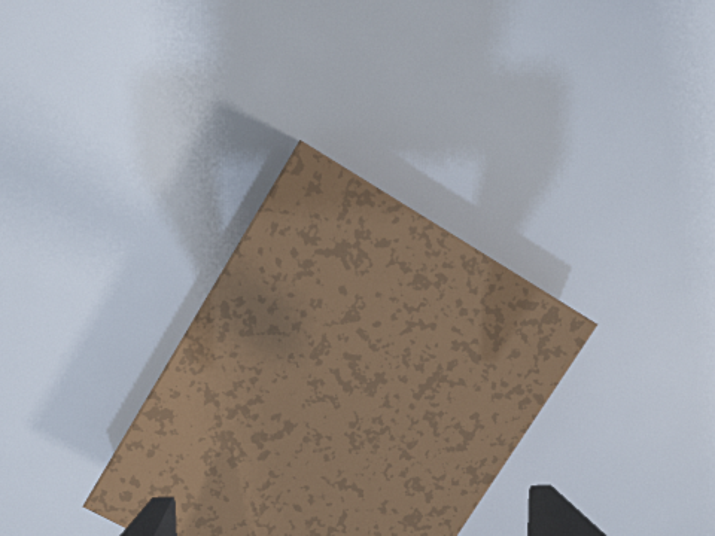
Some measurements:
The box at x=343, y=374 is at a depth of 17.5 centimetres.
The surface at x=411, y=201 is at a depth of 20.0 centimetres.
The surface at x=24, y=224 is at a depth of 19.4 centimetres.
